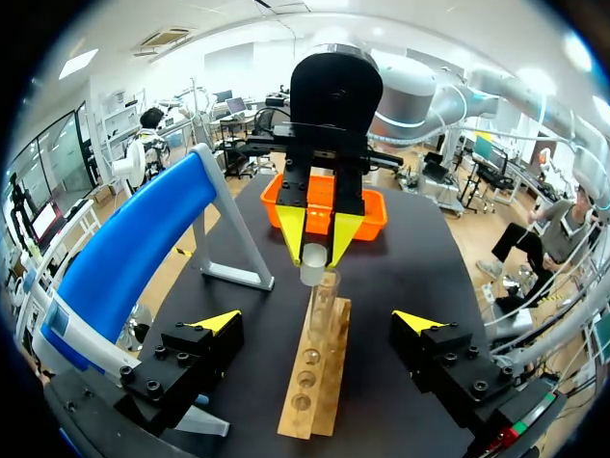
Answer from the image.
I'd like the distance from the camera to the rack @ <315, 375>.
A: 3.8 inches
B: 7.6 inches

B

How far apart are the point at <197, 333> and the rack @ <315, 375> in real space, point to point?
A: 1.8 inches
B: 15.3 inches
C: 3.6 inches
D: 7.5 inches

D

The point at <155, 283> is how far from the point at <247, 329>?
A: 56.0 inches
B: 26.4 inches

A

distance from camera to the point at <247, 329>?
A: 12.4 inches
B: 29.4 inches
C: 8.1 inches
D: 19.1 inches

A

I'm trying to figure out how much farther back the point at <155, 283> is than the point at <197, 333>. Any idea?
A: 31.1 inches
B: 46.0 inches

B

Find the real distance, not the image one, between the point at <423, 164> and the point at <367, 76>.
A: 191.9 inches
B: 94.9 inches

B

